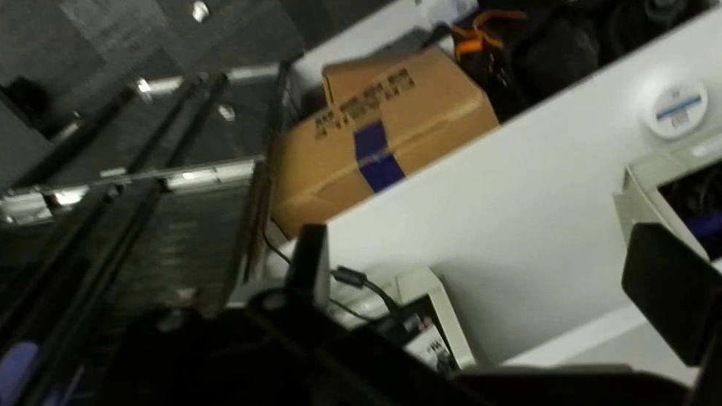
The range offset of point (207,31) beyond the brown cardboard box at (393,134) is 78.3 cm.
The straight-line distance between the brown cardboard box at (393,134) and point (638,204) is 32.6 cm.
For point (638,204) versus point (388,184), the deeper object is point (388,184).
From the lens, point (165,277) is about 58.3 cm away.
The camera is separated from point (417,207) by 62.7 cm.
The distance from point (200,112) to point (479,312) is 71.5 cm.
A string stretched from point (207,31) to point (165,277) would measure 111.6 cm.
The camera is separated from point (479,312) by 69.2 cm.
